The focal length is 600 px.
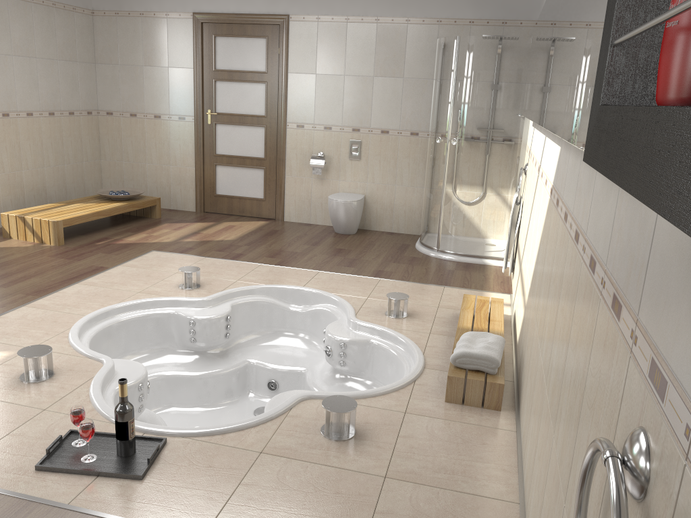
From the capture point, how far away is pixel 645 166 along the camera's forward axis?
0.44 metres

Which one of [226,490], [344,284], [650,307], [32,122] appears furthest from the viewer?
[32,122]

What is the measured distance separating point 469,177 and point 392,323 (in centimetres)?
193

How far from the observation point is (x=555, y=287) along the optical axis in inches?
78.9

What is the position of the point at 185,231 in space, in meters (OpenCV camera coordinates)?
(-1.58, -0.27, 5.90)

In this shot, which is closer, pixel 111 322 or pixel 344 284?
pixel 111 322

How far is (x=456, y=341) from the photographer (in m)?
3.20

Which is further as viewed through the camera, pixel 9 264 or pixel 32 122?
pixel 32 122

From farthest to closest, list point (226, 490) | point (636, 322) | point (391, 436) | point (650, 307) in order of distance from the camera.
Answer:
1. point (391, 436)
2. point (226, 490)
3. point (636, 322)
4. point (650, 307)

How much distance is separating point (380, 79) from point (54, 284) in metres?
3.59

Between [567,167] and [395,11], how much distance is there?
4319 mm

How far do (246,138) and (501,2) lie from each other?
291cm

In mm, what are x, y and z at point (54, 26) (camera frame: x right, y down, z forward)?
(-2939, -2352, 6054)

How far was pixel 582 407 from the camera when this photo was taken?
1296mm

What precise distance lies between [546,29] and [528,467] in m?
1.92

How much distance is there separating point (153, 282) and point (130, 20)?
3.63 m

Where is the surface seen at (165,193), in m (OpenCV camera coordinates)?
(-2.07, -0.75, 6.90)

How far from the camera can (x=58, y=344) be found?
10.6 ft

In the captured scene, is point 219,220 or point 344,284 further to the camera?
point 219,220

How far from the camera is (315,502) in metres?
2.10

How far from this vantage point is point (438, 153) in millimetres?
5312

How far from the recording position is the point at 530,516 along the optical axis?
1.96 m

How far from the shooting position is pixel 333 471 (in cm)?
227
